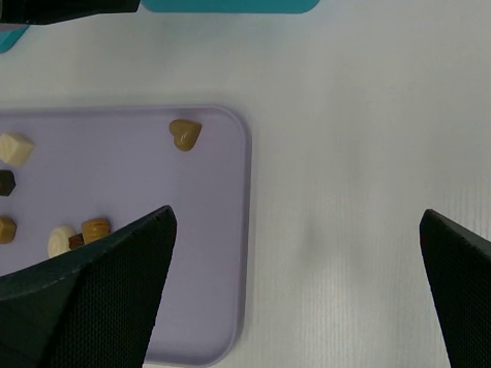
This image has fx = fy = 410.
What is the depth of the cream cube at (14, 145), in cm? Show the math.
True size ~ 2.9 cm
Edge pixels: (5, 161), (21, 135)
Size in pixels = sqrt((21 - 5)**2 + (161 - 135)**2) = 31 px
Depth = focal length * true size / size in pixels = 410 * 2.9 / 31 = 38.4 cm
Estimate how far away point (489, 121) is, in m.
0.323
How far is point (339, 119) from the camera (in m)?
0.345
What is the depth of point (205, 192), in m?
0.355
